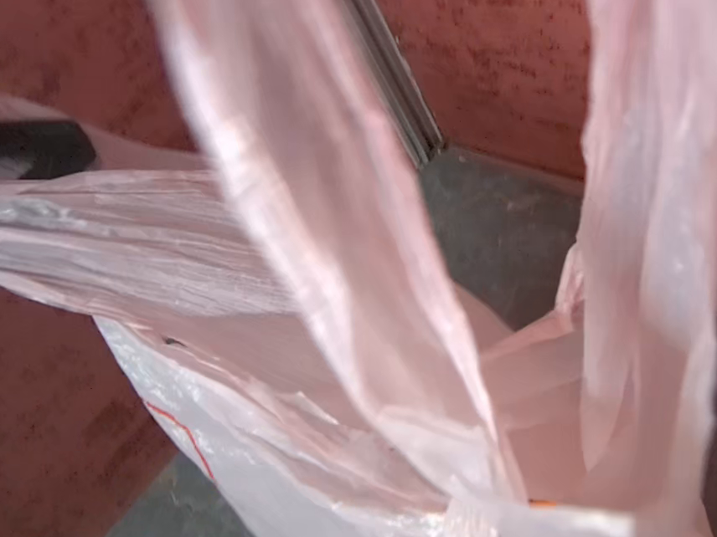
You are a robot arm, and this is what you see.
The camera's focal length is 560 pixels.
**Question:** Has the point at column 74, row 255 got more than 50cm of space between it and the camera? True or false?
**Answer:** false

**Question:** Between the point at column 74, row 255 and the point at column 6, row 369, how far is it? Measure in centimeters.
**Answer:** ~41.5cm

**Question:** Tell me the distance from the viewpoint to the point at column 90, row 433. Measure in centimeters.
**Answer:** ~60.6cm

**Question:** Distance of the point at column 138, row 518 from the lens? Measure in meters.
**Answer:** ~0.568m

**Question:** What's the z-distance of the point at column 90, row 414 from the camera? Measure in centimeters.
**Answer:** ~60.0cm

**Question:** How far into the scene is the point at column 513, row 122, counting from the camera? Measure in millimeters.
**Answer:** ~565mm

